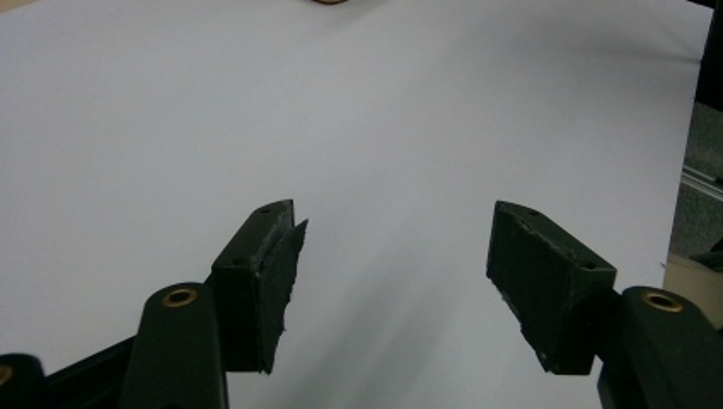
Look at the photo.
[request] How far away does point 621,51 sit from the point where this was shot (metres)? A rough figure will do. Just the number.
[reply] 0.36
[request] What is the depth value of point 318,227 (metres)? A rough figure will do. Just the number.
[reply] 0.21
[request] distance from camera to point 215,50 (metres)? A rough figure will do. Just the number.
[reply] 0.30
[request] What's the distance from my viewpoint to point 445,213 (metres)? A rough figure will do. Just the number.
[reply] 0.23
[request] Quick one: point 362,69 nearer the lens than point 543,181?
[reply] No.
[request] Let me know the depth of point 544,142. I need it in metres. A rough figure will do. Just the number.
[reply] 0.27
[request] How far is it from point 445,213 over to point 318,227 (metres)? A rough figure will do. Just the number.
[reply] 0.08
